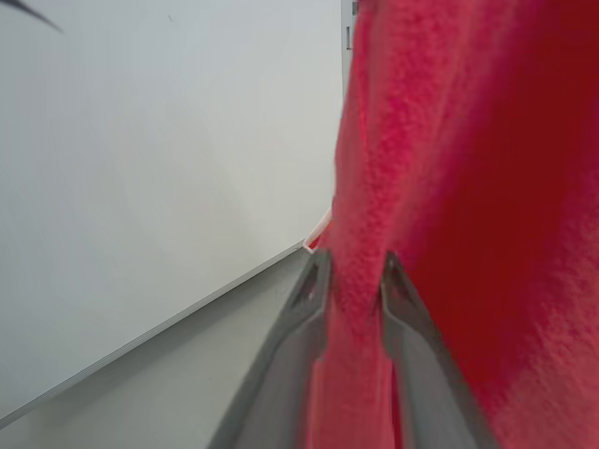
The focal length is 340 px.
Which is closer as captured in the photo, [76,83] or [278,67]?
[76,83]

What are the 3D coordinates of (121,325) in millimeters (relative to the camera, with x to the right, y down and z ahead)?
(-281, 161, 563)

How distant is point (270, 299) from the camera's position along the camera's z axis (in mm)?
711

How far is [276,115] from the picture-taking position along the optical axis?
0.56 m

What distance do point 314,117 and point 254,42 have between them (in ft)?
0.55

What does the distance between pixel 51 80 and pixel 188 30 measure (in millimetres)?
161

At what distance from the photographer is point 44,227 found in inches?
17.13

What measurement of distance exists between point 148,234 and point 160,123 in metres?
0.16

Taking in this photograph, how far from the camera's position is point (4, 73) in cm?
35.0

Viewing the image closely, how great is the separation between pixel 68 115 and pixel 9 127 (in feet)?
0.18

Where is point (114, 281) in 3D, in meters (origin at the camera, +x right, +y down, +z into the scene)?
(-0.268, 0.084, 0.521)

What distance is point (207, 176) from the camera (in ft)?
1.76

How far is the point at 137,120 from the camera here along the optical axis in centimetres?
44.4

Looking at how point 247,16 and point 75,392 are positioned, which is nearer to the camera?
point 247,16

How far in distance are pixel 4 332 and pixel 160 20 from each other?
0.44 meters

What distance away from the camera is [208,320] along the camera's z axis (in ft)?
2.25

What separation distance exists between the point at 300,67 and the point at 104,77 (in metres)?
0.28

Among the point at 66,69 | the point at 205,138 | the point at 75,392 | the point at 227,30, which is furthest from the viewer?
the point at 75,392

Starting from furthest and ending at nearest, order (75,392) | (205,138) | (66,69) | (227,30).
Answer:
1. (75,392)
2. (205,138)
3. (227,30)
4. (66,69)

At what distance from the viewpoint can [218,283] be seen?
0.65 meters

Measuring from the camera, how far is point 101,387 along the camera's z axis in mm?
588

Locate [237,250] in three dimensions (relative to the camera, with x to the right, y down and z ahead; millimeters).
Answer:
(-112, 48, 637)

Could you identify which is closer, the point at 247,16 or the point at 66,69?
the point at 66,69
